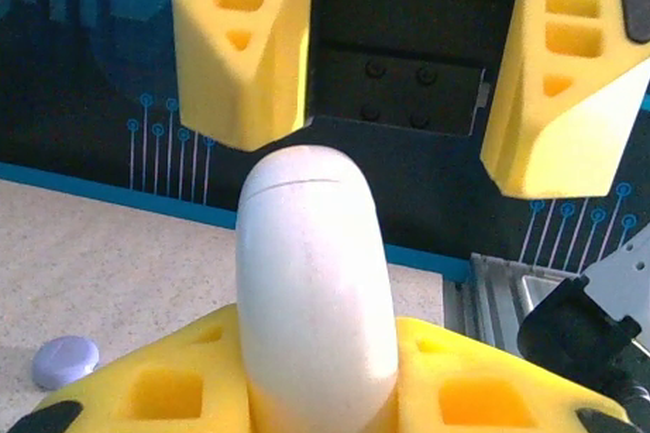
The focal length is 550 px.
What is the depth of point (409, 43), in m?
0.166
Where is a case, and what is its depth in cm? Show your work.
Position in the image: (309, 302)
Edges: (239, 323), (393, 305)
Span in the image = √((393 − 239)² + (323 − 305)²) = 155 px
Actual span ≈ 1.9 cm
Depth = focal length × actual span / span in the image = 550 × 1.9 / 155 = 6.7 cm
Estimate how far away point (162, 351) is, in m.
0.073
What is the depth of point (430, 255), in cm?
72.3
